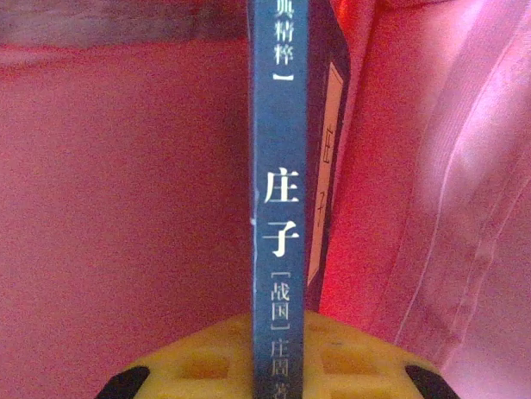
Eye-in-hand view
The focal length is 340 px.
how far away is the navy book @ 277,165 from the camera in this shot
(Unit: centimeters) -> 5.4
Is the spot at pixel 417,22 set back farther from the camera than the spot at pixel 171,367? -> yes
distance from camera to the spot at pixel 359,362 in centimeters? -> 7.0
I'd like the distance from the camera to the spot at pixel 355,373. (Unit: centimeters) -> 7.0
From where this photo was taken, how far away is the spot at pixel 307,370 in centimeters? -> 6.2
